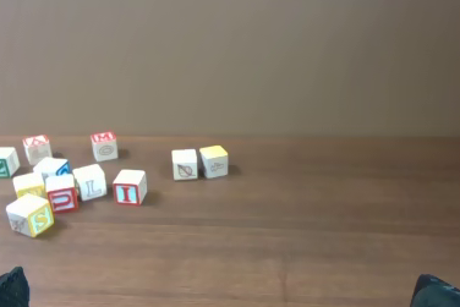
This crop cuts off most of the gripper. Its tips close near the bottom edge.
Is 83 centimetres more than the distance from the fingertips to the lettered cube seen at 29,212? (Y/N)
Y
State the distance between the gripper fingertips and the cream cube seen at 89,174. I need it in cm.
39.6 centimetres
